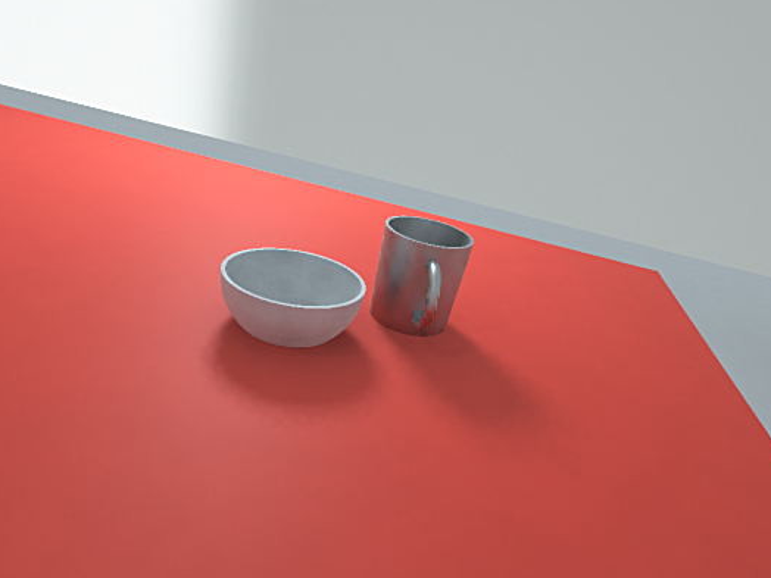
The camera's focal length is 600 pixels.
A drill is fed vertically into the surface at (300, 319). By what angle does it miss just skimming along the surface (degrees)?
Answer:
Roughly 8°
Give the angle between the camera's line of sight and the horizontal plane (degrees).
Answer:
Roughly 22°
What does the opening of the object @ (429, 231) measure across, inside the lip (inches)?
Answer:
Roughly 2.9 in
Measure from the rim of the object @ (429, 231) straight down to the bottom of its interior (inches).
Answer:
Roughly 3.3 in
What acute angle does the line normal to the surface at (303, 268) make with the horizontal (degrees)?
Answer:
Roughly 11°
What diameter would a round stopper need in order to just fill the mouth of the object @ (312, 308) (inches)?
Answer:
Roughly 4.3 in
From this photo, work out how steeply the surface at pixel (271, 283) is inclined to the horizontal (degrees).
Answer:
Roughly 60°
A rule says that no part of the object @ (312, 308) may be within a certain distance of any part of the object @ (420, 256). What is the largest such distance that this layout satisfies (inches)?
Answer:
Roughly 0.9 in
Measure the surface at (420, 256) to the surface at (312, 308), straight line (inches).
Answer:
Roughly 4.4 in
